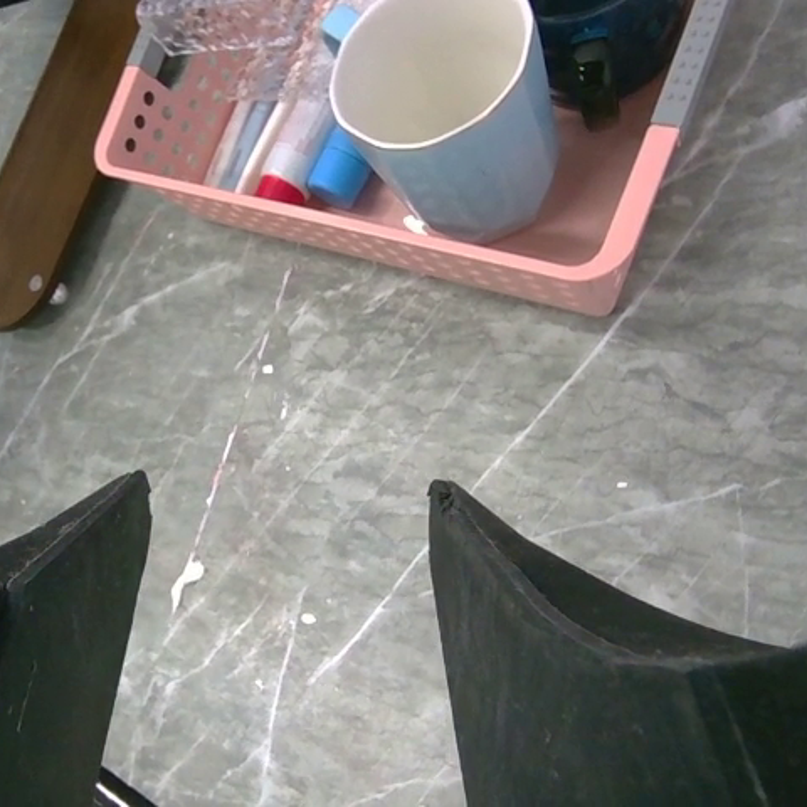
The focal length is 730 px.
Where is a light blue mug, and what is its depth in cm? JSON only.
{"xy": [439, 96], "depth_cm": 32.3}
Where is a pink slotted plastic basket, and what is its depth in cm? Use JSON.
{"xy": [515, 268], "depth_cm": 28.7}
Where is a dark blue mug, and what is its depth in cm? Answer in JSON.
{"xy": [609, 37], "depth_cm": 30.2}
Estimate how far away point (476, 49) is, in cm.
30.7
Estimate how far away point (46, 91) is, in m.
0.539
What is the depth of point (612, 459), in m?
0.333
